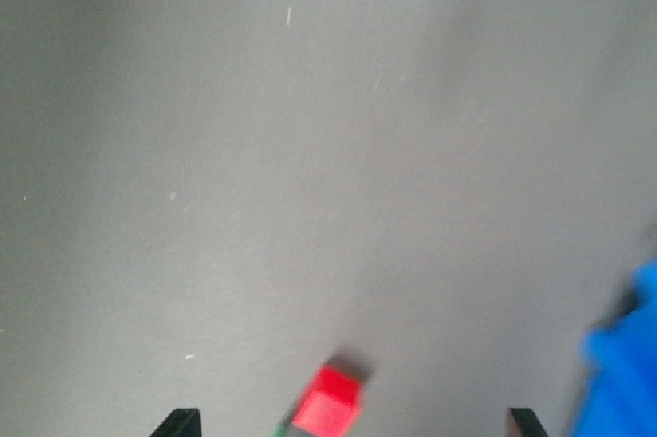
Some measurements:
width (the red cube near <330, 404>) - 4.0 centimetres.
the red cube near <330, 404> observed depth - 36.2 centimetres.
